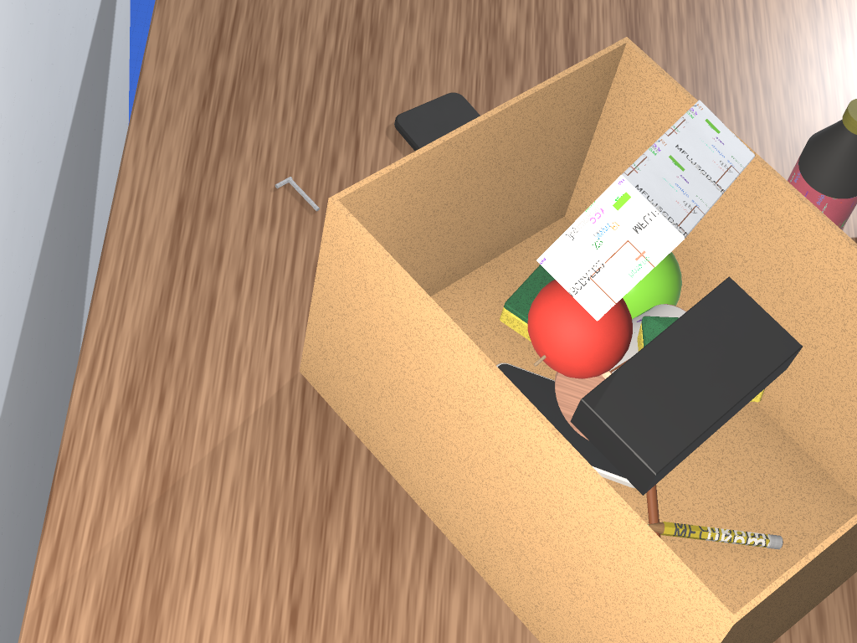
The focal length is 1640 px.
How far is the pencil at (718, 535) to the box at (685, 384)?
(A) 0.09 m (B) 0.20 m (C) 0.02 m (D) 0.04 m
(B)
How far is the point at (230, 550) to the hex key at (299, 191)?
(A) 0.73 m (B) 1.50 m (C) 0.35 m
(C)
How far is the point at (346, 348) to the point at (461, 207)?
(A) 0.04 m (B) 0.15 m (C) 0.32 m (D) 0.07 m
(B)
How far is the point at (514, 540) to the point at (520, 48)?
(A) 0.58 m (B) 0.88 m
(A)
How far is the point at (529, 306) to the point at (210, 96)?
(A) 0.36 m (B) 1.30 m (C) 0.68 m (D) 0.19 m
(A)
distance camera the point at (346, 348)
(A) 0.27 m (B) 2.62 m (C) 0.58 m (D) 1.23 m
(D)
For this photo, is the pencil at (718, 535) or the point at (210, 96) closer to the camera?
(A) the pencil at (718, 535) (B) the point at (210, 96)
(A)
